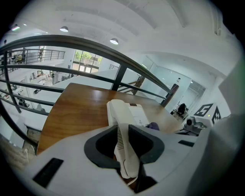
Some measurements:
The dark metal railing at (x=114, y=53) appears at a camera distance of 34.7 cm.
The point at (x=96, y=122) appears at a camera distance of 19.4 cm.
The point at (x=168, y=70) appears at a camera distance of 377.5 cm.
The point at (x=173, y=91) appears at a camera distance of 161.0 cm.
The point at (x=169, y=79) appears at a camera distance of 377.0 cm.
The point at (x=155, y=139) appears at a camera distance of 5.5 cm.
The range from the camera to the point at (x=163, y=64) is 394.8 cm.
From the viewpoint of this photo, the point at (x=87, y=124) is 17.0 cm away.
